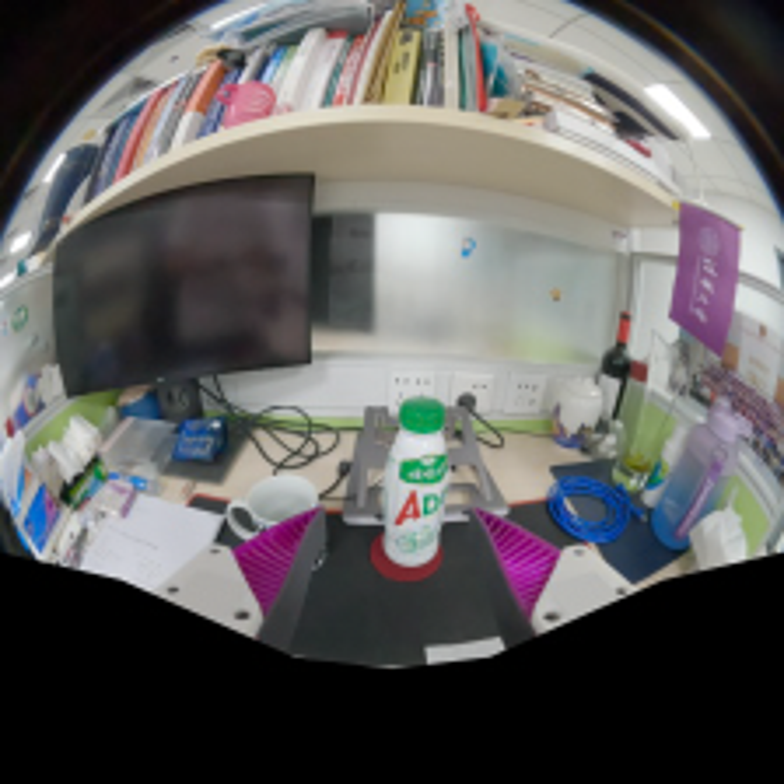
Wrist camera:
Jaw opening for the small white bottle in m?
0.059 metres
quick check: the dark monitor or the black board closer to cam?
The black board
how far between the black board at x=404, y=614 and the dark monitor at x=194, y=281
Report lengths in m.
0.535 metres
